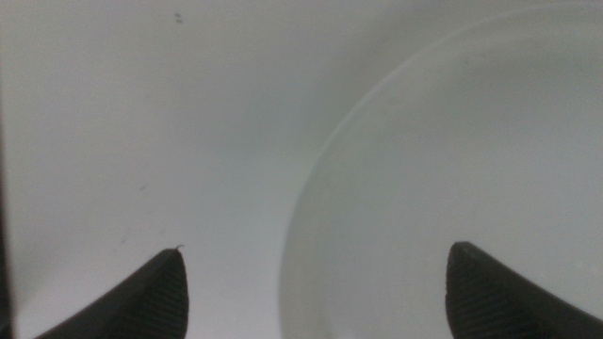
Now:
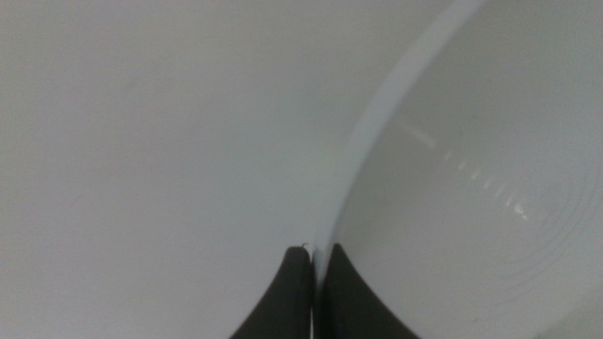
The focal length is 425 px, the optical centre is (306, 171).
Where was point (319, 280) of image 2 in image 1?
on the gripper
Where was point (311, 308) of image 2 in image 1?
on the gripper
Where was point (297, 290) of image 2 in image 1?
on the gripper
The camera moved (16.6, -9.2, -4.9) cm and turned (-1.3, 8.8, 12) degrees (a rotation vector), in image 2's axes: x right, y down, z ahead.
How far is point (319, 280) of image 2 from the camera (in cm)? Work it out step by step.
Match in image 1: it moves with the camera, so can't triangulate
Estimated depth ~ 10.6 cm
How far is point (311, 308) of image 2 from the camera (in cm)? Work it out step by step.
Match in image 1: it moves with the camera, so can't triangulate
Estimated depth ~ 10.3 cm
